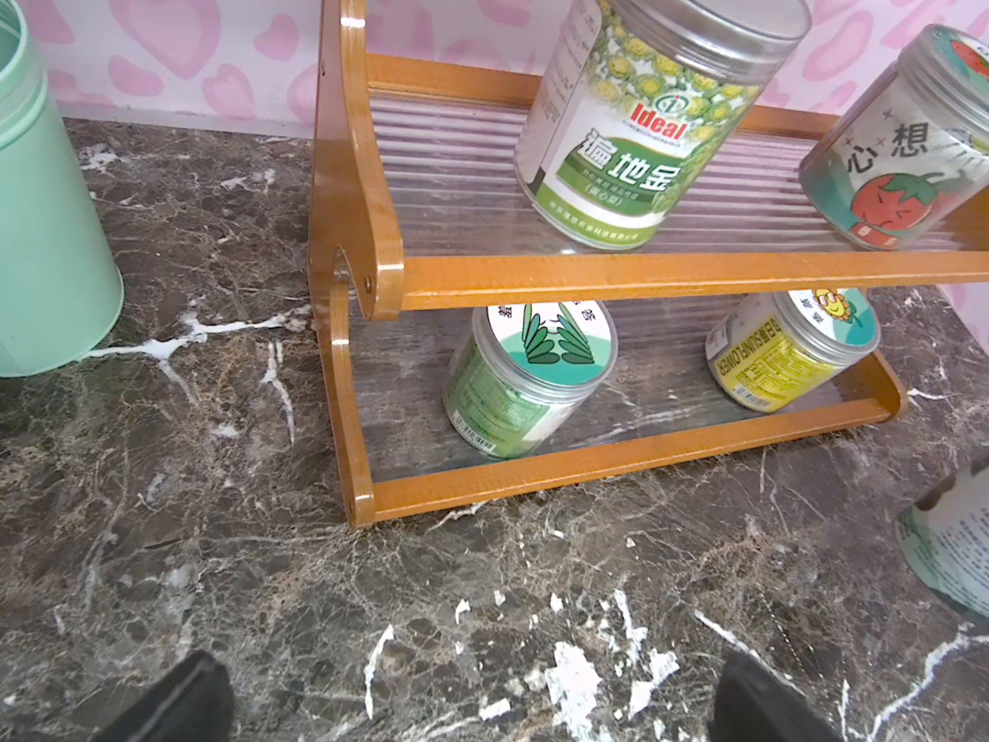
Give me the range from the camera to the sunflower jar at (685, 27).
A. 8.6 cm
B. 17.6 cm
B
How much do the fingers need to go left or right to get in line with the sunflower jar at (685, 27)?
A. left: 7.3 cm
B. right: 7.3 cm
B
